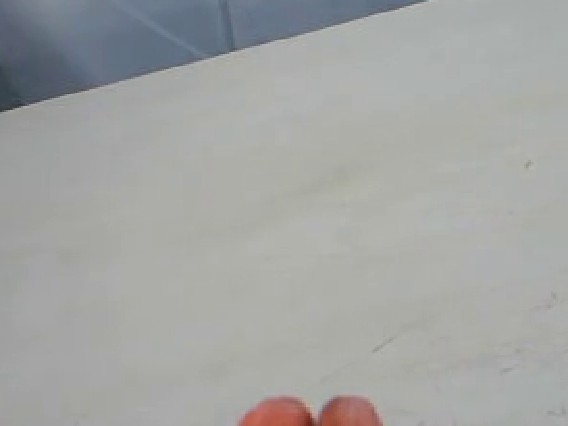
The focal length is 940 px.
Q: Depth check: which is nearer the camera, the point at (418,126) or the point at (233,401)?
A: point at (233,401)
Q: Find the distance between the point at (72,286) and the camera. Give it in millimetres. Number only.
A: 490
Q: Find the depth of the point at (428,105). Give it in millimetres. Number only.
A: 538
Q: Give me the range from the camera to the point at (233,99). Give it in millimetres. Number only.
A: 622
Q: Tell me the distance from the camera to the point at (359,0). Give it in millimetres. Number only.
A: 725
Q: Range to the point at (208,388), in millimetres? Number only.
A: 395
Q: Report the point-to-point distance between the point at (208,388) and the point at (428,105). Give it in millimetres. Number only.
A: 227
